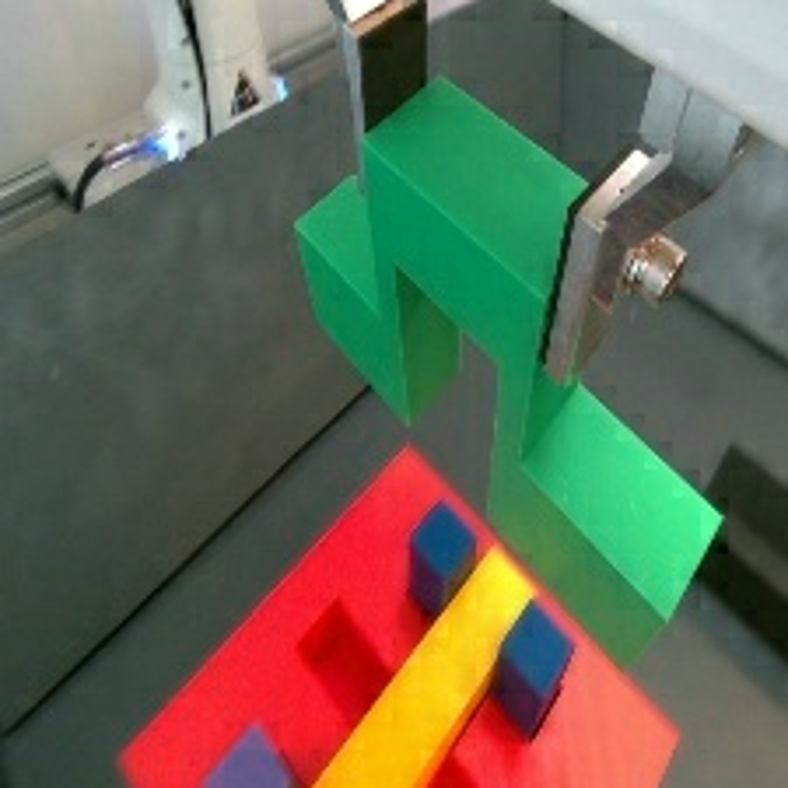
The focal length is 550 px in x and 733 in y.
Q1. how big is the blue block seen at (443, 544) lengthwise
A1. 0.055 m

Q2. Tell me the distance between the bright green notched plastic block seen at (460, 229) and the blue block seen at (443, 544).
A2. 0.211 m

